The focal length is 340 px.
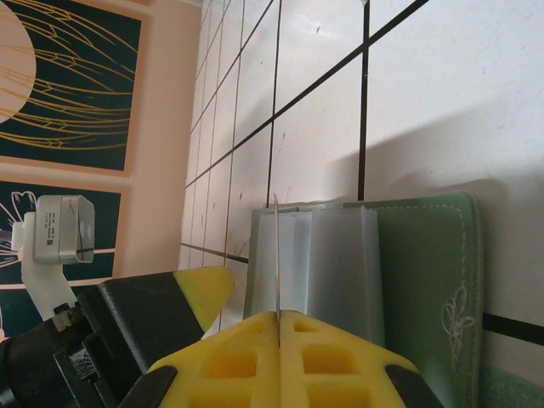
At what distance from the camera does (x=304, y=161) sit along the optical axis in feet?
0.597

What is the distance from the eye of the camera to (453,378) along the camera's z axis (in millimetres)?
84

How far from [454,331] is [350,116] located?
9.4cm

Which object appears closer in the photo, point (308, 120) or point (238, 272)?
point (308, 120)

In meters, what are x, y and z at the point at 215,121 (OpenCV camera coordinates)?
(-0.070, -0.106, 0.416)

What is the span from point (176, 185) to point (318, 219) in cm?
56.9

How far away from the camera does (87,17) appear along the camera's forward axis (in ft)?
2.062

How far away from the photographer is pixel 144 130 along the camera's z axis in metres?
0.650

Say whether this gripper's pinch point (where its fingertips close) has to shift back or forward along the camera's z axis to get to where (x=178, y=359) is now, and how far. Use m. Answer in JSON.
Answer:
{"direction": "back", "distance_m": 0.027}

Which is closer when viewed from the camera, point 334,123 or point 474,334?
point 474,334

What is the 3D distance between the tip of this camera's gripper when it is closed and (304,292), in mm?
51

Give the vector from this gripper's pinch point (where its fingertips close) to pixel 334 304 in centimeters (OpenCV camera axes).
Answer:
(2.0, -0.1, 2.3)

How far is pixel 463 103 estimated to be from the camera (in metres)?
0.094

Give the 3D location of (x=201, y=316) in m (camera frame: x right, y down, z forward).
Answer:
(-0.036, 0.056, 0.171)

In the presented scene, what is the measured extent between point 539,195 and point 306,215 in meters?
0.087

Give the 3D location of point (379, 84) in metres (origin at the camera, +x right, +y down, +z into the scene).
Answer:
(0.042, -0.047, 0.129)

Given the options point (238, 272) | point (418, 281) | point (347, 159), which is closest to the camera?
point (418, 281)

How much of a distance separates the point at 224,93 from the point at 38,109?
0.421 meters

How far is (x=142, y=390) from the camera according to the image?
0.186ft

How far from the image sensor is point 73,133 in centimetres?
60.8

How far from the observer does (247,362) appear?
2.79 inches

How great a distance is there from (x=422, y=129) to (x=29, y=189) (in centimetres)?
66.4

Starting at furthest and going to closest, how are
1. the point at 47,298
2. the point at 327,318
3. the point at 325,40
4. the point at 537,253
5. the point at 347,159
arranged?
1. the point at 47,298
2. the point at 325,40
3. the point at 347,159
4. the point at 327,318
5. the point at 537,253

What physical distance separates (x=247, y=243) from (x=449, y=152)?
7.01 inches

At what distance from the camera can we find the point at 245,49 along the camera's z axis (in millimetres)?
319

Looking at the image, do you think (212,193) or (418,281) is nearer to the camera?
(418,281)

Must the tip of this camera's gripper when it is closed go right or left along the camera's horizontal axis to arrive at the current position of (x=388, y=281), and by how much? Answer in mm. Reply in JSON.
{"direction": "right", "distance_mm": 35}
